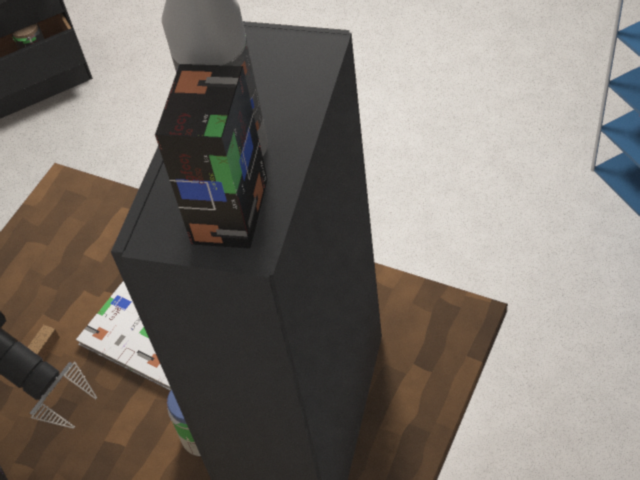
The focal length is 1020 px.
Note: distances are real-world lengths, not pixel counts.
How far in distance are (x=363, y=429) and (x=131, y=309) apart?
0.478 meters

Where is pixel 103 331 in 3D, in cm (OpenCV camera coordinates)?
(-38.2, 16.1, 179.3)

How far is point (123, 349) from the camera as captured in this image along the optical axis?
69.50 inches

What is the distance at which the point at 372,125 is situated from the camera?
120.40 inches

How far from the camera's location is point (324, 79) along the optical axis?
1167 millimetres

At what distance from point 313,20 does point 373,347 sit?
1.932 meters

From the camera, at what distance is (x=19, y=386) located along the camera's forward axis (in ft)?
5.242

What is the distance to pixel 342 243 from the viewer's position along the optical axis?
131.8cm

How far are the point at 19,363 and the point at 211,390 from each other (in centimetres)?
48.6

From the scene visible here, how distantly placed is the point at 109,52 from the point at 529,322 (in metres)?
1.689

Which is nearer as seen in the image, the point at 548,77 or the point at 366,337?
the point at 366,337

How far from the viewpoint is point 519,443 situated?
2.387 metres

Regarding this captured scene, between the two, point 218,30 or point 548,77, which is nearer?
point 218,30

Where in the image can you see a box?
[44,341]

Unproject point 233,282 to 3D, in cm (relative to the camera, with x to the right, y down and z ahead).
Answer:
(-8.7, 4.3, 102.7)

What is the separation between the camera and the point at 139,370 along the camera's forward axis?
173.6 cm

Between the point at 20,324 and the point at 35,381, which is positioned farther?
the point at 20,324

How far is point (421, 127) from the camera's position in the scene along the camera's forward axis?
119.40 inches
